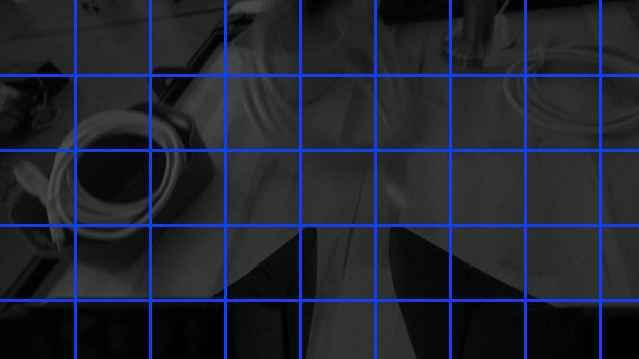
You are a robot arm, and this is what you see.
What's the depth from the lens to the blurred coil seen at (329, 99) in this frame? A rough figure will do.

It's roughly 471 millimeters from the lens.

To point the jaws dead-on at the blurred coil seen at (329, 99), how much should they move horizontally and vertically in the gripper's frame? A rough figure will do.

0 millimeters to the left and 8 millimeters up in the gripper frame.

